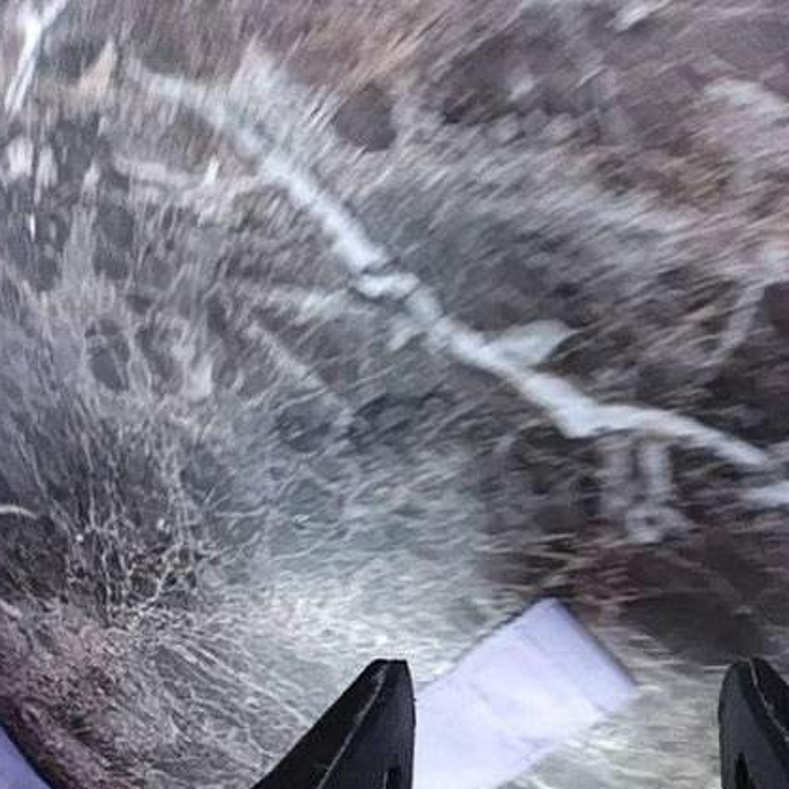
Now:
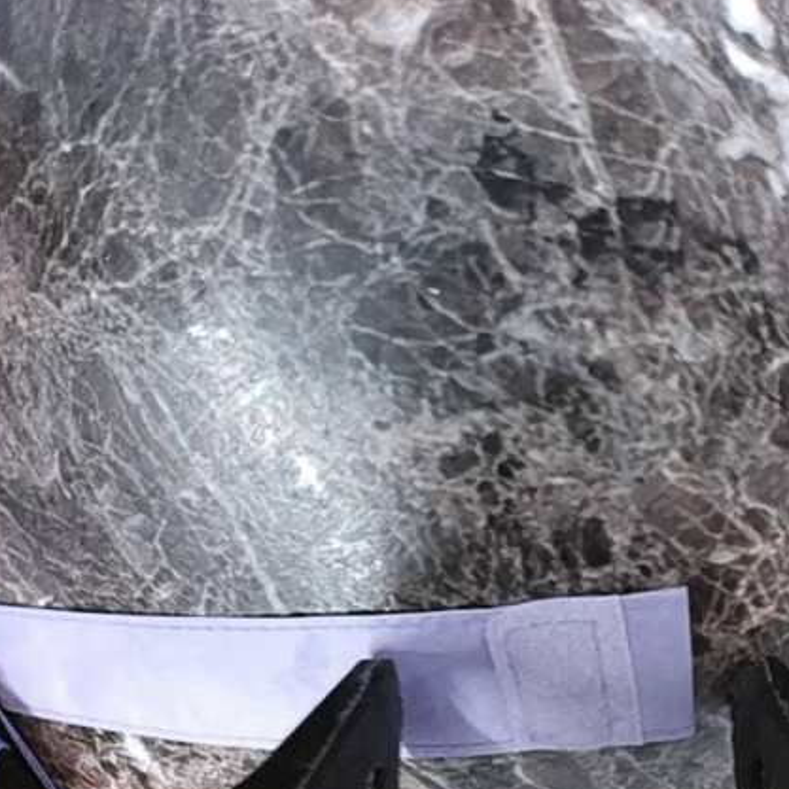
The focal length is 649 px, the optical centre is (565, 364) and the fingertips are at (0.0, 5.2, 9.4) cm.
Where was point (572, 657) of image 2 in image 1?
[516, 674]
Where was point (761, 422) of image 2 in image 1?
[520, 487]
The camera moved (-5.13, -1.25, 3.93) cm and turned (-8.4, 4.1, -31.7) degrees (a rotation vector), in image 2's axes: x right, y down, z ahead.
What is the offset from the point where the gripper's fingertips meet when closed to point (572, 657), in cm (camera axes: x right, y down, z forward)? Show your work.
In image 1: (516, 674)
Lens distortion: too large to triangulate
Estimated depth ≈ 9.4 cm
Right of the camera ≈ 0.1 cm
Down from the camera ≈ 4.5 cm
From the fingertips = (right, down, depth) − fingertips = (0.1, 4.5, 9.4) − (0.0, 5.2, 9.4) = (0.1, -0.7, 0.0) cm
If I closed now, would that point be between the fingertips? yes
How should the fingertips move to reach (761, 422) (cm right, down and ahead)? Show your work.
In image 1: (520, 487)
Lens distortion: small
With the camera's turn undone = (520, 487) rotated by (8.4, -4.1, 31.7) degrees = (444, 342)
Disparity in x = 444 − 761 = -317 px
Pixels from centre = 444 − 565 = -121 px
Depth = (focal length × move right − pixels from centre × move ahead) ÷ disparity = (649 × (-5.13) − (-121) × 3.93) ÷ (-317) = (-3329.37 − (-475.53)) ÷ (-317) = -2853.84 ÷ (-317) = 9.0 cm
Right of the camera = (x − centre x) × depth ÷ focal length = (761 − 565) × 9.0 ÷ 649 = 2.7 cm
Down from the camera = (y − centre y) × depth ÷ focal length = (422 − 364) × 9.0 ÷ 649 = 0.8 cm
From the fingertips = (right, down, depth) − fingertips = (2.7, 0.8, 9.0) − (0.0, 5.2, 9.4) = (2.7, -4.4, -0.4) cm
If I closed now, would that point be between the fingertips? no
